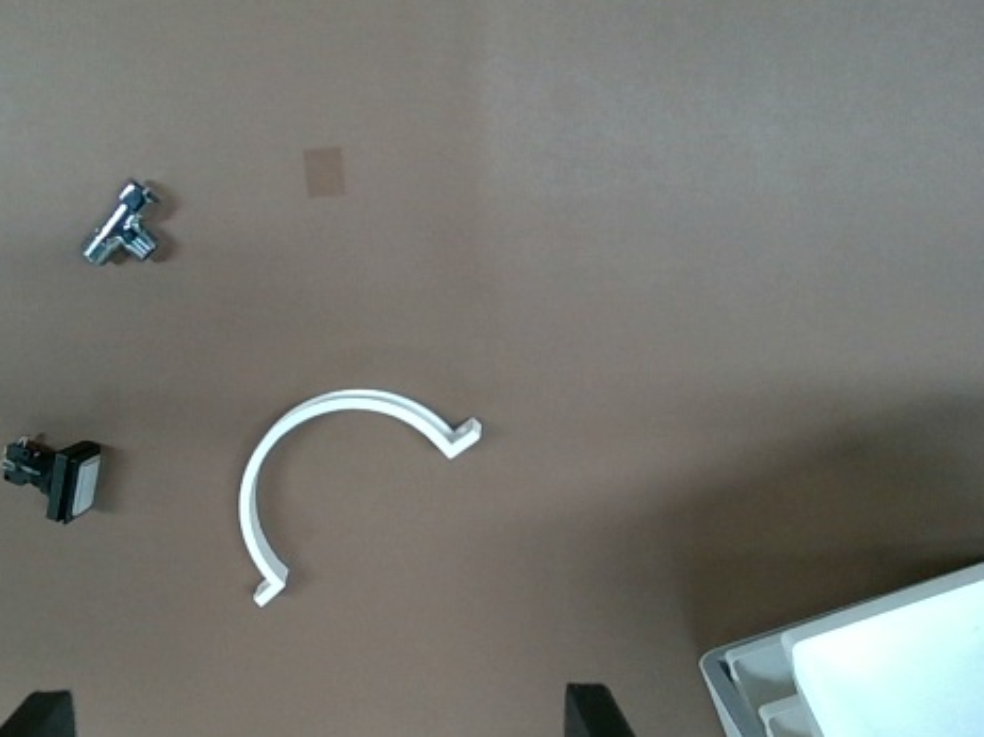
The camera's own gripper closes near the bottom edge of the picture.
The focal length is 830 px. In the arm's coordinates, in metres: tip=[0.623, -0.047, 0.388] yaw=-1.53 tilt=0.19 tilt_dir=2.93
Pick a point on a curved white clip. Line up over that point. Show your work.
Curved white clip: pixel (452, 439)
Spot straight below the gripper: (389, 322)
Error right in the picture ≈ 0.041 m
Error up in the picture ≈ -0.078 m
Picture right, in the arm's axes = (cos(yaw), sin(yaw)) = (cos(-1.53), sin(-1.53)) = (0.041, -0.999)
Picture up, in the arm's axes = (-sin(yaw), cos(yaw)) = (0.999, 0.041)
Move = error right × picture right + error up × picture up = 0.041 × (0.041, -0.999) + (-0.078) × (0.999, 0.041) = (-0.076, -0.044) m
Target = tip + move = (0.623, -0.047) + (-0.076, -0.044) = (0.547, -0.091) m
Length of the move = √((-0.076)² + (-0.044)²) = 0.088 m
Lined up already (within 0.02 m)? 0.088 ≥ 0.02, so no
